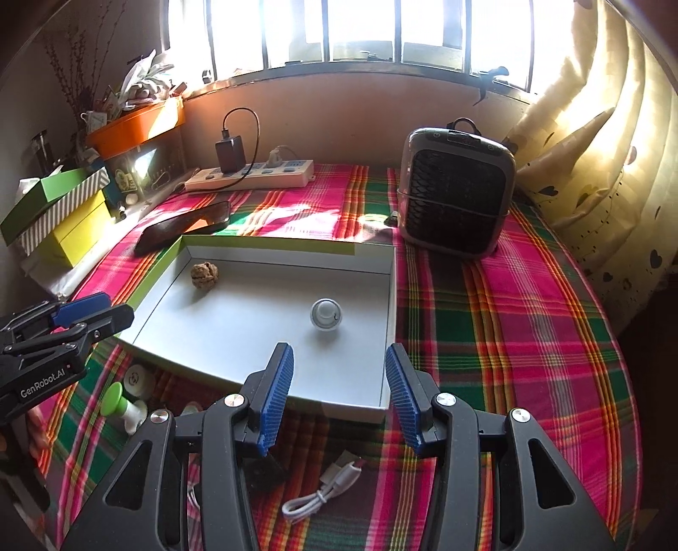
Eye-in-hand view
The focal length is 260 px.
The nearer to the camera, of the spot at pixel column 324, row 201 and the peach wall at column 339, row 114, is the spot at pixel column 324, row 201.
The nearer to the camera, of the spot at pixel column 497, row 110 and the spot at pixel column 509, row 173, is the spot at pixel column 509, row 173.
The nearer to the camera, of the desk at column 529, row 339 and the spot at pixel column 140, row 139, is the desk at column 529, row 339.
